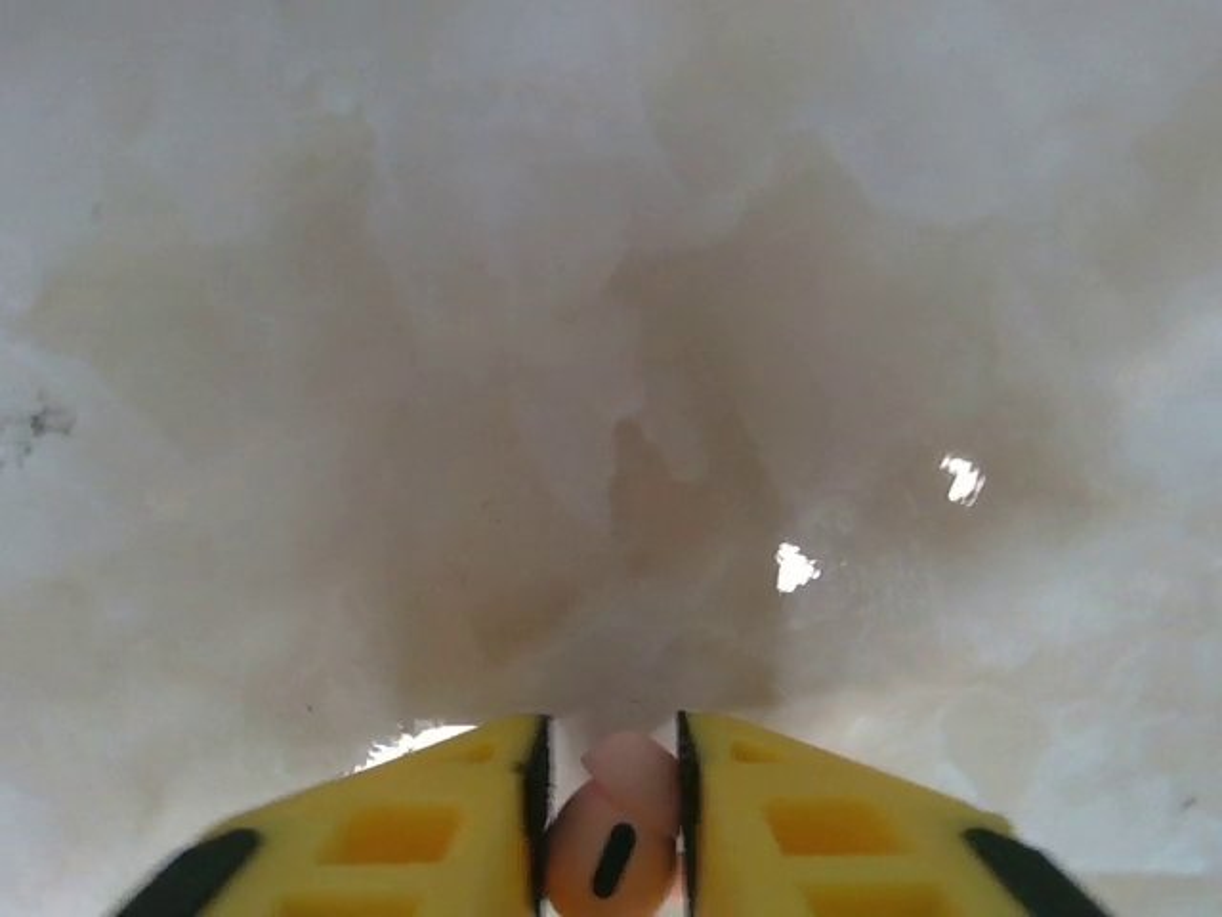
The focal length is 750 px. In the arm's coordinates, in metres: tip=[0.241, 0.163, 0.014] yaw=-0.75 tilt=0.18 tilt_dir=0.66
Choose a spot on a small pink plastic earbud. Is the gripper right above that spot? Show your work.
Small pink plastic earbud: at (615, 851)
Going straight down, the gripper lands at: (616, 750)
Offset right in the picture ≈ 0.000 m
Offset up in the picture ≈ -0.006 m
Picture right, in the arm's axes = (cos(yaw), sin(yaw)) = (cos(-0.75), sin(-0.75)) = (0.732, -0.682)
Picture up, in the arm's axes = (-sin(yaw), cos(yaw)) = (0.682, 0.732)
Move = offset right * picture right + offset up * picture up = 0.000 * (0.732, -0.682) + (-0.006) * (0.682, 0.732) = (-0.004, -0.004) m
Goal = tip + move = (0.241, 0.163) + (-0.004, -0.004) = (0.237, 0.159) m
Length of the move = sqrt((-0.004)^2 + (-0.004)^2) = 0.006 m
Lined up (within 0.02 m)? 0.006 < 0.02, so yes
